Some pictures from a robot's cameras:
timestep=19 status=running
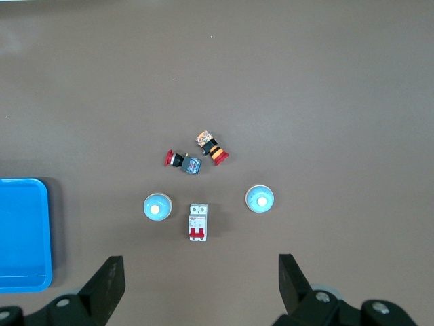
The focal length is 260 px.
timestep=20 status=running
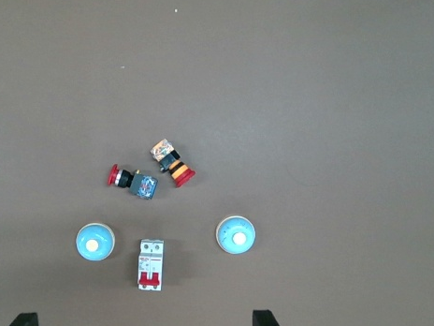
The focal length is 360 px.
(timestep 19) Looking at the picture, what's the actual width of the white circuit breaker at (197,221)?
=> about 4 centimetres
